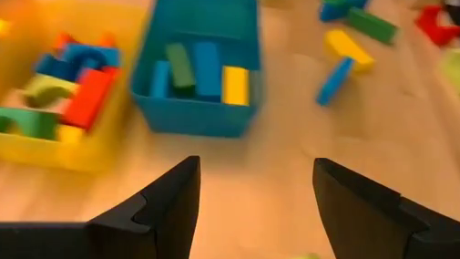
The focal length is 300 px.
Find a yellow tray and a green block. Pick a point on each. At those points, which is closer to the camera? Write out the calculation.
Yellow tray: at (79, 17), depth ≈ 34.4 cm
Green block: at (362, 21), depth ≈ 44.3 cm
Compare the depths: 34.4 < 44.3
Closer to the camera: yellow tray
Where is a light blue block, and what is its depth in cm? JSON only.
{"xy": [341, 72], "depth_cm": 35.9}
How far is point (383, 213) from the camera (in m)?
0.065
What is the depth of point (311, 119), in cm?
34.6
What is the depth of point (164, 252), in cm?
6.7
